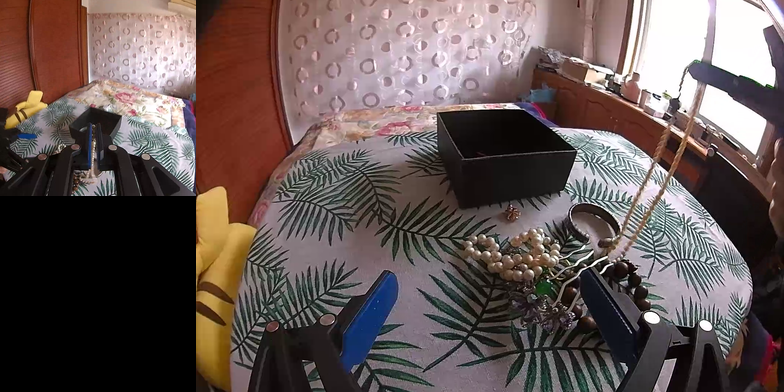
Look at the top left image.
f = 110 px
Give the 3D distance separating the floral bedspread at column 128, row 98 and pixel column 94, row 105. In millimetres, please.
~435 mm
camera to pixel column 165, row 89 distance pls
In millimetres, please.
~1795 mm
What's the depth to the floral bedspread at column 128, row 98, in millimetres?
~1202 mm
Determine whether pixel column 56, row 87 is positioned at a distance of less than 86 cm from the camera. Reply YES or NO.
NO
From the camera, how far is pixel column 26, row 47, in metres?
~0.714 m
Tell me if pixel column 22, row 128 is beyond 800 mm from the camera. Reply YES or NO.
NO
